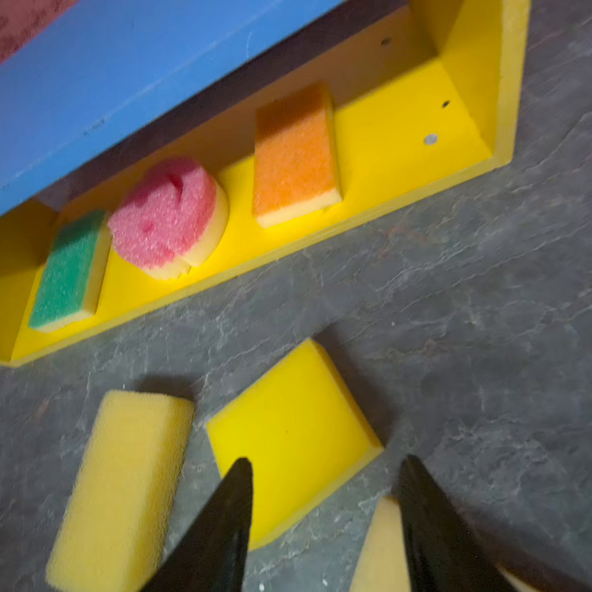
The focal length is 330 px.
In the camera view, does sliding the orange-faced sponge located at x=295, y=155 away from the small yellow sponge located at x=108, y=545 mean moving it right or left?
Right
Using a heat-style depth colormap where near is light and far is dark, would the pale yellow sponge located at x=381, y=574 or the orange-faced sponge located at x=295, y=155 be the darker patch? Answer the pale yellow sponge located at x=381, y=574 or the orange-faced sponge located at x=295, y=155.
The orange-faced sponge
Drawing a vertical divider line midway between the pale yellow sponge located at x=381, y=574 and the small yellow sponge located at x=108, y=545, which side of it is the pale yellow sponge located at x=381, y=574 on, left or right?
Right
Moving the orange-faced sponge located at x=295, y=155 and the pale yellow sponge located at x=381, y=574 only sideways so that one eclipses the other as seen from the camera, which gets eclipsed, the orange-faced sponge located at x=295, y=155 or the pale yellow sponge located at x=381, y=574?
The orange-faced sponge
